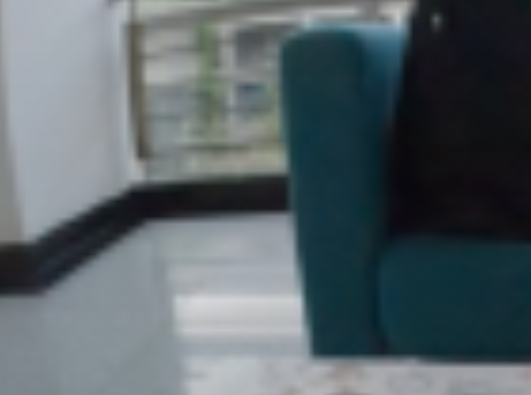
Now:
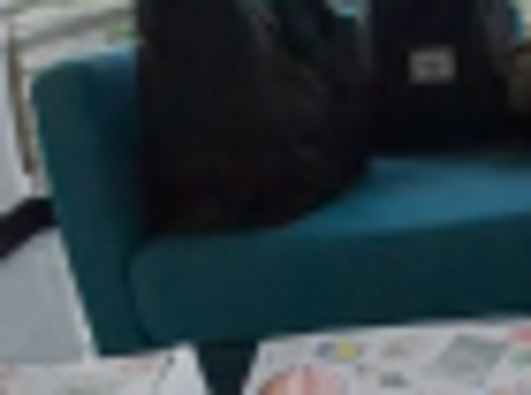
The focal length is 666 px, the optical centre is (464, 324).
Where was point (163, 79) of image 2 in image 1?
[437, 68]
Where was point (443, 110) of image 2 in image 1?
out of view
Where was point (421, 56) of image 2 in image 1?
out of view
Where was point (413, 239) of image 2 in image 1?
out of view
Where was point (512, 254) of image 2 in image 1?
out of view
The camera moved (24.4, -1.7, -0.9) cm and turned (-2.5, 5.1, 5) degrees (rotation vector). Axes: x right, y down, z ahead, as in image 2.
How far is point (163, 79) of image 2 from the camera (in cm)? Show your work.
In image 1: (437, 68)
Lens distortion: too large to triangulate
Depth ≈ 67.9 cm
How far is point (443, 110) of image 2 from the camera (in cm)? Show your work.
In image 1: out of view, so can't triangulate
Depth ≈ 106.6 cm
